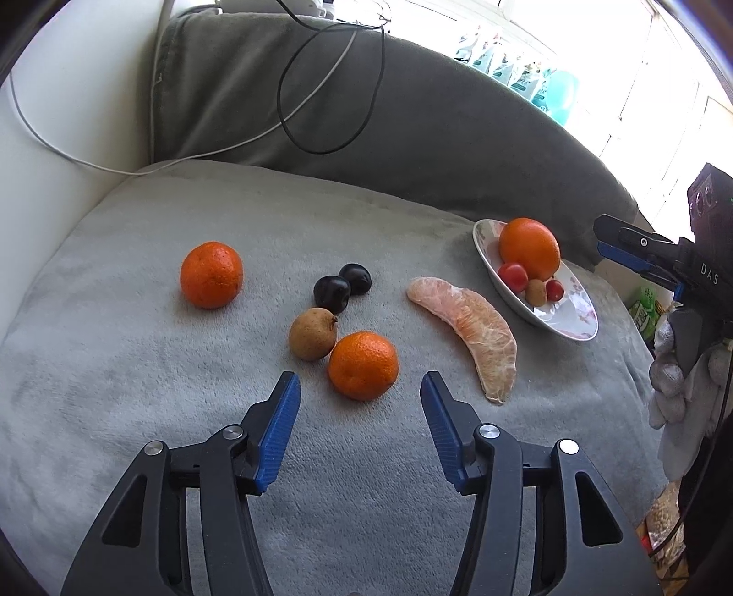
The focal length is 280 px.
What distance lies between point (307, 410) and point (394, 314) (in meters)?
0.093

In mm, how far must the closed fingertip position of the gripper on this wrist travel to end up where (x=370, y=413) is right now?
25

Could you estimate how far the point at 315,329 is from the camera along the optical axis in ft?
0.472

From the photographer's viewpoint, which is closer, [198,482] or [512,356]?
[198,482]

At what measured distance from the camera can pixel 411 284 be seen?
0.684 feet

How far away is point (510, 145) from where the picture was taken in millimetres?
289

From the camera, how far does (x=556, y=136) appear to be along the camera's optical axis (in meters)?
0.270

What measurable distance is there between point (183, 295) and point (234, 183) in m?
0.153

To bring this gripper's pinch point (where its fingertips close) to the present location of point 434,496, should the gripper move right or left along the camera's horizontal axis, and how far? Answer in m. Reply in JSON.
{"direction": "right", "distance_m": 0.037}

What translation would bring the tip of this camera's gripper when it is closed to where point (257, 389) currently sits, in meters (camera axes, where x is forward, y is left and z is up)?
(0.001, 0.052, -0.007)

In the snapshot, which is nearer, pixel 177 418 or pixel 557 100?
pixel 177 418

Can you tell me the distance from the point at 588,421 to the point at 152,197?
45.0 centimetres

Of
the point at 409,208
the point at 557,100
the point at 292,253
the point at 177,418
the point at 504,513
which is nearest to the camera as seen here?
the point at 504,513

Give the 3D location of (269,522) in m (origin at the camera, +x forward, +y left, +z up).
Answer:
(0.089, 0.039, -0.092)

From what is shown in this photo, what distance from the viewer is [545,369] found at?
0.202m

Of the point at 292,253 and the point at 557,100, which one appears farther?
the point at 557,100

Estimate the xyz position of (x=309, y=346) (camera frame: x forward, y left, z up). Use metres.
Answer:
(0.144, 0.027, -0.022)

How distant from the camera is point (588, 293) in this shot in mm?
347

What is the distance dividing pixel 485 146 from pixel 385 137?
13.1cm

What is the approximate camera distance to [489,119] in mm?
265

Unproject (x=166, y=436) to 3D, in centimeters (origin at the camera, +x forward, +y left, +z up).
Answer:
(9.7, 9.0, -6.1)

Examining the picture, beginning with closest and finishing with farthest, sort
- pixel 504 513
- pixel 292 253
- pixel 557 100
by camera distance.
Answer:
pixel 504 513
pixel 292 253
pixel 557 100

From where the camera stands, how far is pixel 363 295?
200 mm

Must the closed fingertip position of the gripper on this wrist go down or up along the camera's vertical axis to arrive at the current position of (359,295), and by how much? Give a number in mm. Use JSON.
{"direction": "up", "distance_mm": 42}

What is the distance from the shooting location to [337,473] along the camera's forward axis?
4.47 inches

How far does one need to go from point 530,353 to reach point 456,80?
29.8 centimetres

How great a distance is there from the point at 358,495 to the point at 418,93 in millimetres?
356
